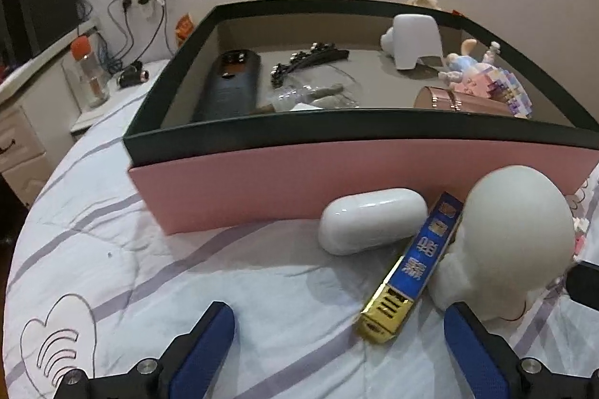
Operator: To swap the places of the dark remote and the white round-headed figurine, which way in the image must the white round-headed figurine move, left or right?
Robot: Left
Operator: Suppose a detector swapped the horizontal pixel positions of the white round-headed figurine and the dark remote, with x growing rightward. Would the x-value it gives the white round-headed figurine be too small or too large?
Robot: Too small
Operator: With the gripper at the image centre, which of its sides is less likely to bump the white stand at x=415, y=40, right or left?
Robot: Left
Operator: Suppose a person claims the hair clip is closer to the lens than the white round-headed figurine. Is that person right or wrong?
Robot: Wrong
Operator: Where should a text box go to avoid covering the white stand at x=415, y=40, left or right?
Robot: Left
